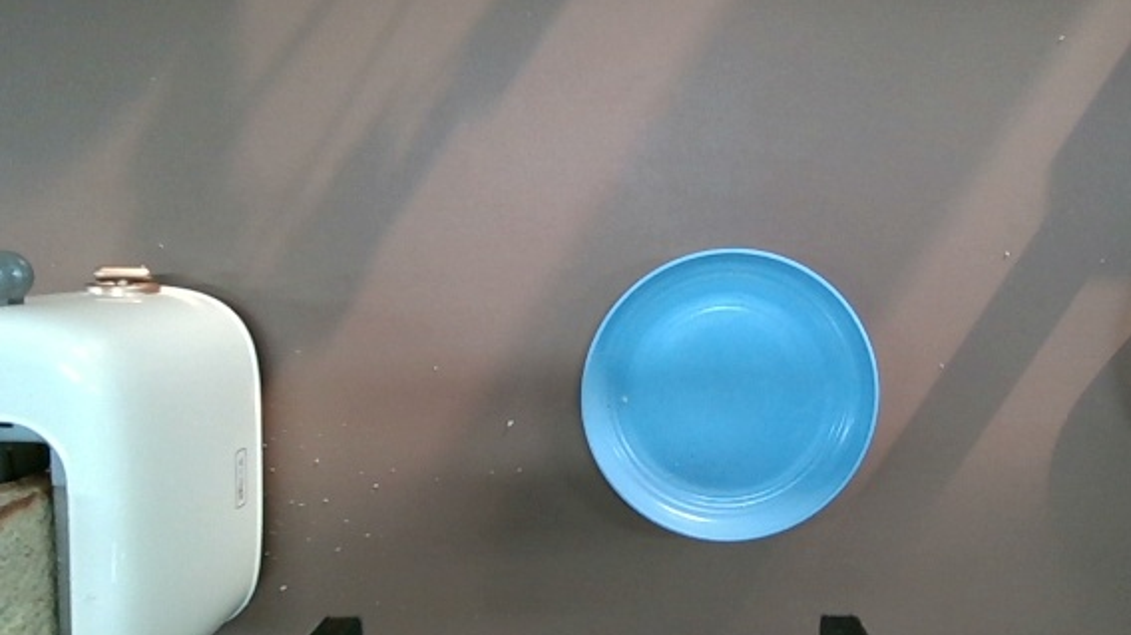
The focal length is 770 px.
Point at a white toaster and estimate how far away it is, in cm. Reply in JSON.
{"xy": [120, 510], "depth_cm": 37.1}
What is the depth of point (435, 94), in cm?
50.5
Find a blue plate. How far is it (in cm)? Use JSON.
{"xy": [729, 393], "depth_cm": 53.5}
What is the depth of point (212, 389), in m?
0.450
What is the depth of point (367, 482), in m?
0.535
